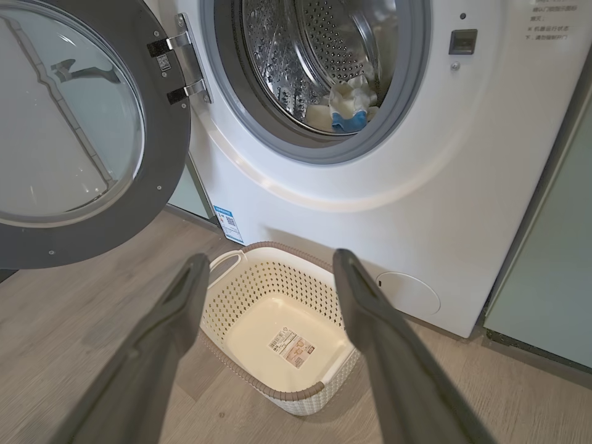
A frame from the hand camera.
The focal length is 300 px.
Q: what's the real distance point x=463, y=348 to point x=334, y=114
A: That's roughly 0.48 metres.
Q: Compute the depth of point x=121, y=270 in camera coordinates.
A: About 0.83 metres from the camera.
Q: Estimate how far from the lens point x=219, y=296 is.
A: About 0.58 metres from the camera.
Q: Which is more close to camera, point x=504, y=340 or point x=487, y=79?
A: The closer one is point x=487, y=79.
Q: Estimate the camera's range to point x=334, y=114.
A: The camera is 0.58 metres from point x=334, y=114.
Q: does point x=463, y=348 sit further than 0.22 metres away from the lens
A: yes
Q: Not the pixel distance, the real one: how far is point x=587, y=29 from point x=487, y=79?
A: It comes to 0.07 metres.
